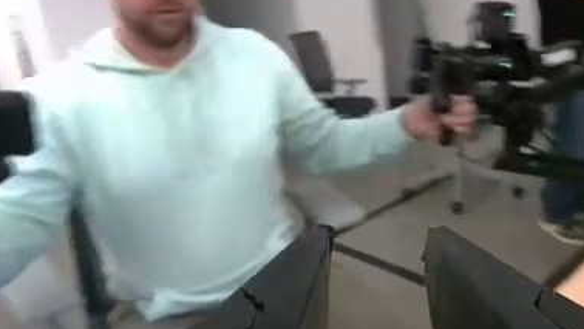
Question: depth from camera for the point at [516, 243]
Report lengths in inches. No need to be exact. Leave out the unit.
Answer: 93

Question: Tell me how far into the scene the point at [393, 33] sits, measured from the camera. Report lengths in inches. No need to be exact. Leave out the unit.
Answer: 185

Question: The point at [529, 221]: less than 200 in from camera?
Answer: yes

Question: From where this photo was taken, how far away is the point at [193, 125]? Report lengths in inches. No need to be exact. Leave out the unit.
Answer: 28

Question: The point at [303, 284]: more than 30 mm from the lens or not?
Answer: yes

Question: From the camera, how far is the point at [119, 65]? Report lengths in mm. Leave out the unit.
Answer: 680

